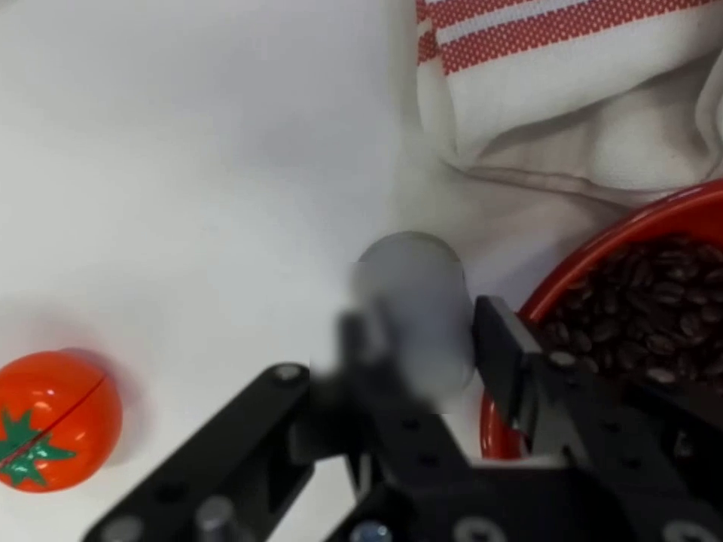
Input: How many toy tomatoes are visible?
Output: One
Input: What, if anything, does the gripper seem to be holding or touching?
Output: It seems to have a pale, rounded object between its fingers, though the blur makes it hard to tell whether it's gripping it.
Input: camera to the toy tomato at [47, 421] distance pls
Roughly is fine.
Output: 21cm
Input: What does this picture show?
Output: A black gripper is over a white surface with a pale rounded object, a red container of dark beans, a toy tomato and a white cloth with red stripes.
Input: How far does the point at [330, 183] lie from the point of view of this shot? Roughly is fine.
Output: 22cm
